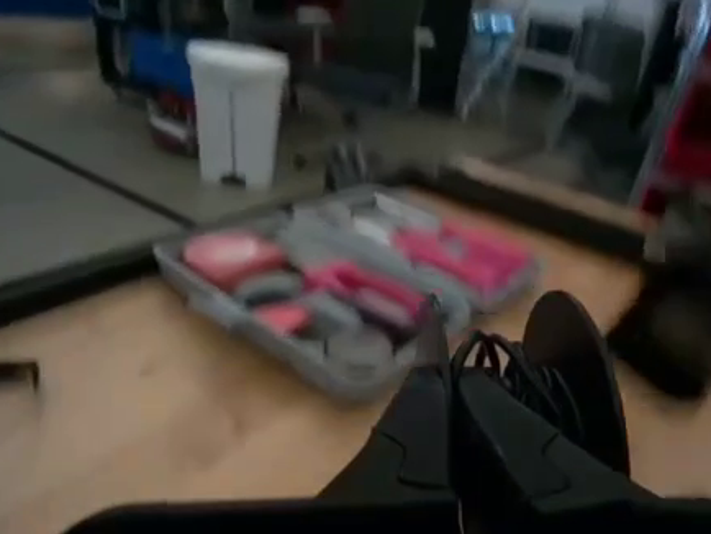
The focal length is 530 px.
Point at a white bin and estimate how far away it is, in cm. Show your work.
Position in the image: (241, 72)
Opposite edges: (197, 109), (279, 120)
Span in pixels = √((279 - 197)² + (120 - 109)²) = 83 px
True span ≈ 37.8 cm
Distance from the camera = focal length · true span / span in pixels = 530 · 37.8 / 83 = 241.4 cm
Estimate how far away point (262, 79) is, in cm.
235.8
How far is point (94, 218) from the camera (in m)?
2.11
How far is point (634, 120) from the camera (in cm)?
295.6
